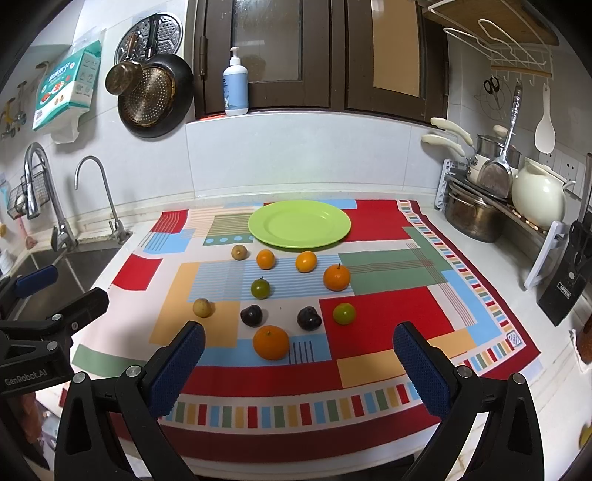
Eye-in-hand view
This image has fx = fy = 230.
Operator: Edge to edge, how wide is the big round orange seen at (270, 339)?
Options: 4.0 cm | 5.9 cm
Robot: 4.0 cm
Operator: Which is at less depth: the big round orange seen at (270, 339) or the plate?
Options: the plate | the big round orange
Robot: the big round orange
